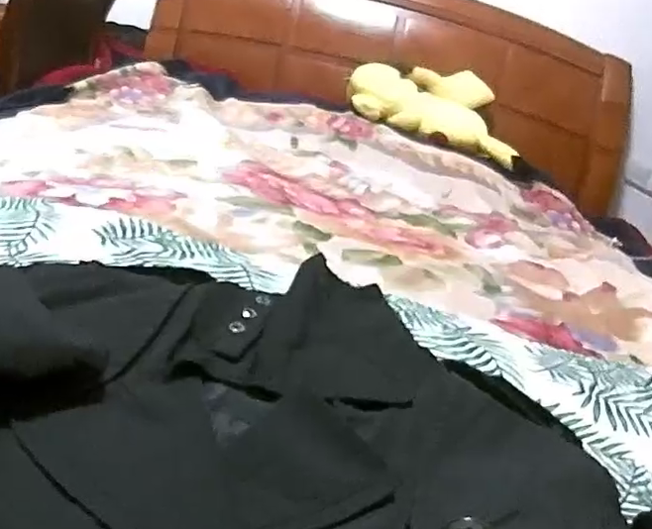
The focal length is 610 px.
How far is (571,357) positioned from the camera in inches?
22.02

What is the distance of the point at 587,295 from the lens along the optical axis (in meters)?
0.766

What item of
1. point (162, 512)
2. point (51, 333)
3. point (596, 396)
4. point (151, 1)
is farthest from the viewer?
point (151, 1)

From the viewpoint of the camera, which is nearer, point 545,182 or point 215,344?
point 215,344

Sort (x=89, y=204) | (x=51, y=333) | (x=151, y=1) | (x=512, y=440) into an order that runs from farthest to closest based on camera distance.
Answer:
(x=151, y=1) > (x=89, y=204) > (x=512, y=440) > (x=51, y=333)

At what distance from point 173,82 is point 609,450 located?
142.9cm

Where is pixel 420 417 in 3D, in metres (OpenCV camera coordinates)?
(0.056, 0.085, 0.340)

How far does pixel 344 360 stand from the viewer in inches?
14.75

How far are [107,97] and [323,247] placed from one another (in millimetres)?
943

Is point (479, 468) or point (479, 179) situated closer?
point (479, 468)

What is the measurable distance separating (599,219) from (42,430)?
5.462 feet

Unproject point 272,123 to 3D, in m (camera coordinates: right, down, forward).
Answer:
(-0.114, -0.340, 1.443)

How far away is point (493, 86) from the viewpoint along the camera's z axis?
173.5cm

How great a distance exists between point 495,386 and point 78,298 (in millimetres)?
275

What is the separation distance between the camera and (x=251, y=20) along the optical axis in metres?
1.773

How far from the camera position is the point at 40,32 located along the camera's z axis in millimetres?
1214

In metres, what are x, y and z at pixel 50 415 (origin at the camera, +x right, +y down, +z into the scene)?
(-0.131, 0.070, 0.263)

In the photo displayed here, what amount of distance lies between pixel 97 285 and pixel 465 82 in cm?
151.4

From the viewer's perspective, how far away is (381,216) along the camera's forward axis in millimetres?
926

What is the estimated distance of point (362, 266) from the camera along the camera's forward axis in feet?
2.147

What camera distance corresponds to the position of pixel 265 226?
696mm

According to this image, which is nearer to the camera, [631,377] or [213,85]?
[631,377]

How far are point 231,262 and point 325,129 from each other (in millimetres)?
990
